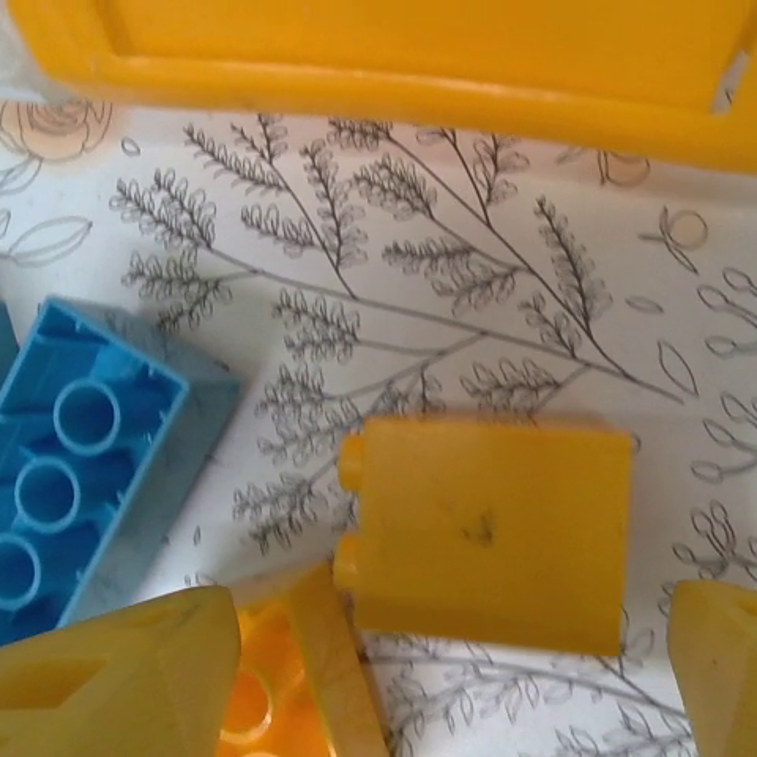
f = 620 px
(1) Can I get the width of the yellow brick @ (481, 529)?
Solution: Just about 38 mm.
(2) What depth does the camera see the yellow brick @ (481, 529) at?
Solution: Maybe 87 mm.
